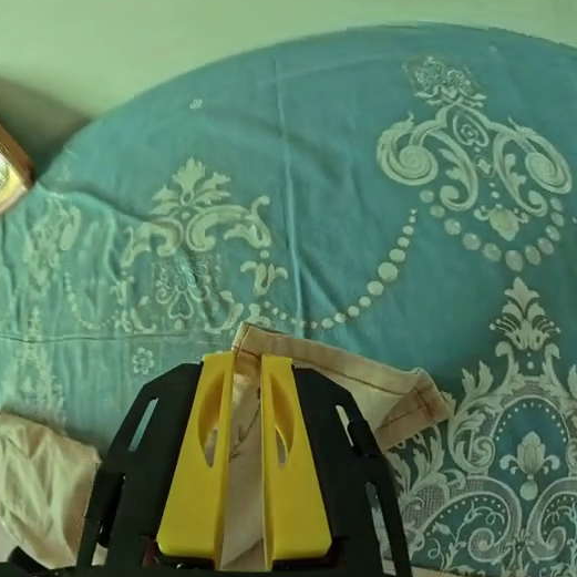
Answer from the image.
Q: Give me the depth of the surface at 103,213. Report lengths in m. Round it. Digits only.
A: 0.47
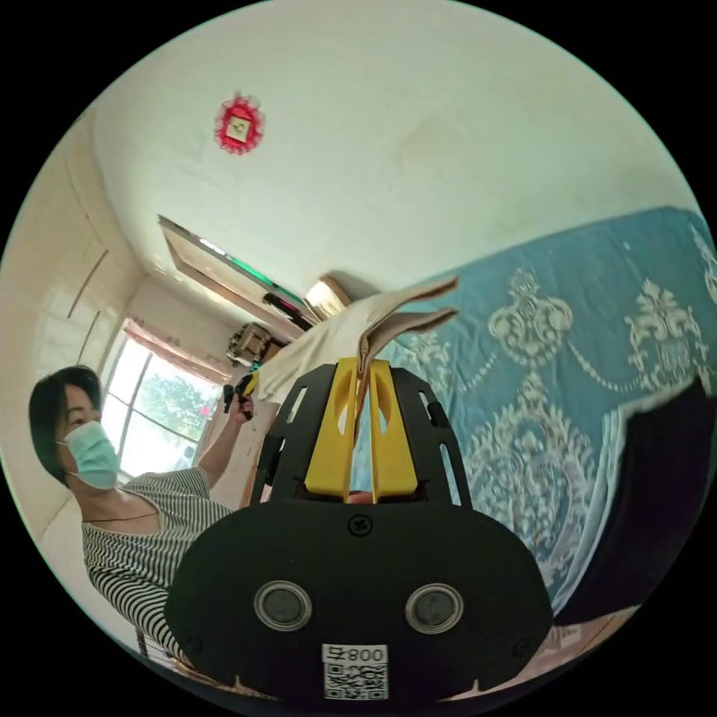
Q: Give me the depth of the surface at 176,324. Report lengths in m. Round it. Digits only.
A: 2.52
